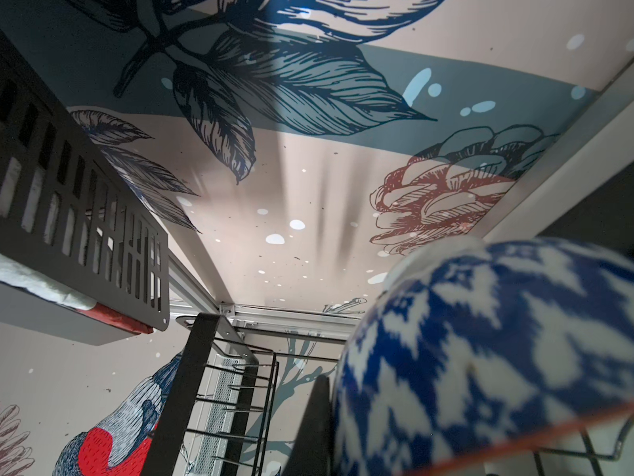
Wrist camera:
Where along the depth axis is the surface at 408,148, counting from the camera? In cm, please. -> 24.8 centimetres
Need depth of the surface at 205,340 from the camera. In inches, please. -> 7.9 inches
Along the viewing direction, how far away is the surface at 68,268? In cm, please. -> 18.4 centimetres
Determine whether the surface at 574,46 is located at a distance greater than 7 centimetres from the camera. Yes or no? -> Yes
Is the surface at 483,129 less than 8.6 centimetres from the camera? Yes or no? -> No
